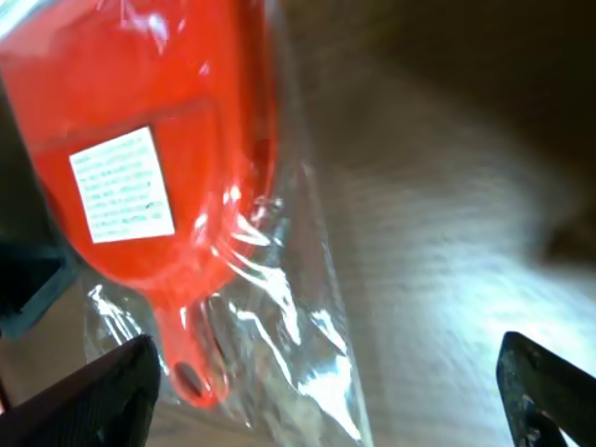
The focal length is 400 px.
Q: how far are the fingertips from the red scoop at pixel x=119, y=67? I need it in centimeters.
13 cm.
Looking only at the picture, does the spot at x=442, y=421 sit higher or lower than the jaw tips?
Lower.
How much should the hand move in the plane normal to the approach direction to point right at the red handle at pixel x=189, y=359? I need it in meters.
Left by 0.07 m; down by 0.08 m.
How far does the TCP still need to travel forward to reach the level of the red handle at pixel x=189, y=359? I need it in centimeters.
9 cm.
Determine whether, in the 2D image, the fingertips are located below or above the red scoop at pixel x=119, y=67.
Below.
